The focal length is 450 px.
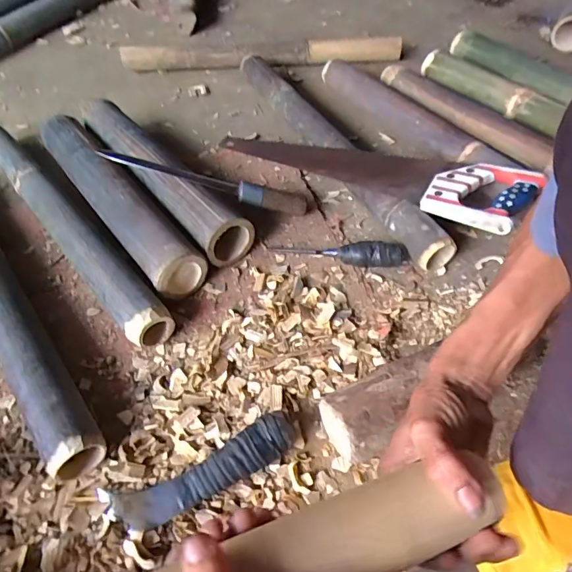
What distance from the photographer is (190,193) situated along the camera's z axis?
639mm

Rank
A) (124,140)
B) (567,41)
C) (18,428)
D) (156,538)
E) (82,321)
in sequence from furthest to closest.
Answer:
1. (567,41)
2. (124,140)
3. (82,321)
4. (18,428)
5. (156,538)

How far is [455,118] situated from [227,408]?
58.9 cm

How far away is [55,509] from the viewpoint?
1.525 feet

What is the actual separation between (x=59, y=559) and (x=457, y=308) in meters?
0.525

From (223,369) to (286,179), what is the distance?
369mm

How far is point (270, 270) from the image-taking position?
65.3 cm

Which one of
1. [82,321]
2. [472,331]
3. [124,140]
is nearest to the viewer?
[472,331]

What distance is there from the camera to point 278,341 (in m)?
0.572

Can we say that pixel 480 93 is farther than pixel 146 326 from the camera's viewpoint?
Yes

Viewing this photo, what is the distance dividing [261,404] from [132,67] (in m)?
0.892

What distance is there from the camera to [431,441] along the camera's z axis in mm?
272

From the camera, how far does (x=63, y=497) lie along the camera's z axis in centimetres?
46.9

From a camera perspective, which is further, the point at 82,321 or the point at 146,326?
the point at 82,321

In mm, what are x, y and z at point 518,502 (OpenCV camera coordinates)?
(195, 181, 376)

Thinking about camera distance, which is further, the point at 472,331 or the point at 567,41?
the point at 567,41

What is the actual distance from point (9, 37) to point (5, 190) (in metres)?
0.638

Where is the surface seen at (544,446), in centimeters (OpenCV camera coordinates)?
(13.7, 8.5, 23.9)

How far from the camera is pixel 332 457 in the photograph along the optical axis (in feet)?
1.629

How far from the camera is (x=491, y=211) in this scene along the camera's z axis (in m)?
0.587

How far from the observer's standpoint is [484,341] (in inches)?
12.99

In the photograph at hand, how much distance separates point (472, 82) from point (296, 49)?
37.8 centimetres

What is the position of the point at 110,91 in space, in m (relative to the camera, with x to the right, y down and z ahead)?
(-0.403, -0.447, 1.033)
